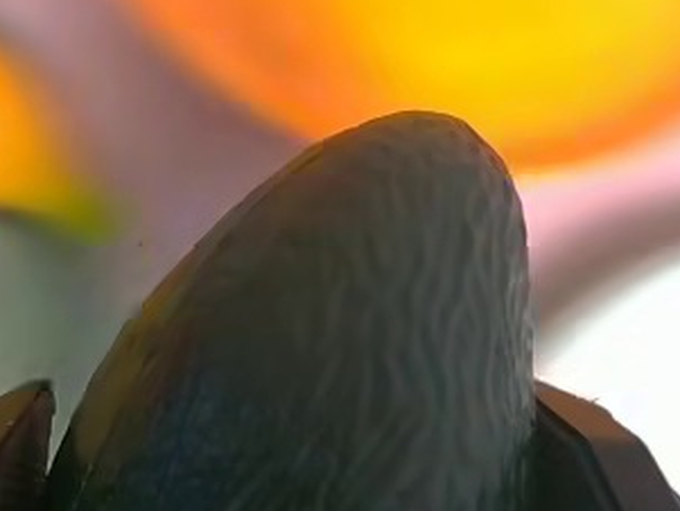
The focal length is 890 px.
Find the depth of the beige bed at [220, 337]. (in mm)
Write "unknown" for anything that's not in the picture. unknown
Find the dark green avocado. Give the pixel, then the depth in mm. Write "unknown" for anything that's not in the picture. [283, 494], 88 mm
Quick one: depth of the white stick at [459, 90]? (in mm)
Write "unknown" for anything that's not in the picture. unknown
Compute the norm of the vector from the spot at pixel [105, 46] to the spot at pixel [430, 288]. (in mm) 127
